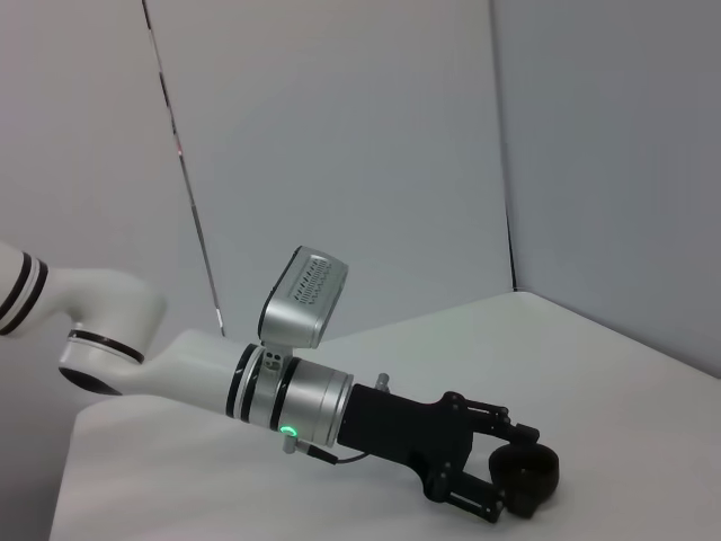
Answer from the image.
Find the teacup. Give the pixel, then the depth in centimeters. (528, 473), 49.4 centimetres
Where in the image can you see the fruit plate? Not found
How far does the camera sit from point (63, 285) (centimeters)? 50.1 centimetres
